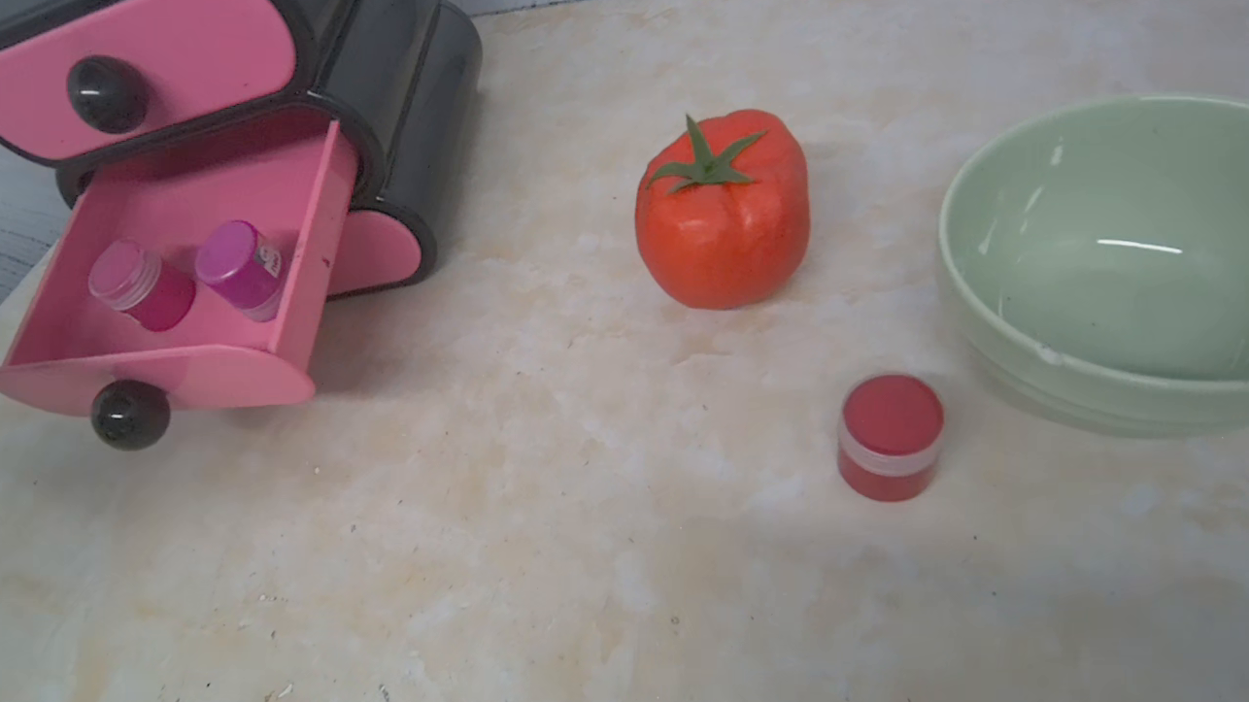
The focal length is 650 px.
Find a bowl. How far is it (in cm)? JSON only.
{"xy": [1186, 255], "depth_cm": 22.7}
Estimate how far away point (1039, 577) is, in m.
0.21
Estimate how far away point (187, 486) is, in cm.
36.0
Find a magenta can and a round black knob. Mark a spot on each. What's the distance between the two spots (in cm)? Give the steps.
Magenta can: pixel (241, 263), depth ≈ 28.7 cm
Round black knob: pixel (104, 85), depth ≈ 28.2 cm
Offset across the image ≈ 9.1 cm
Depth offset = 28.7 − 28.2 = 0.5 cm
Straight-line distance = √(offset across the image² + depth offset²) = √(9.1² + 0.5²) = 9.1 cm
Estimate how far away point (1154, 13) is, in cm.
31.7
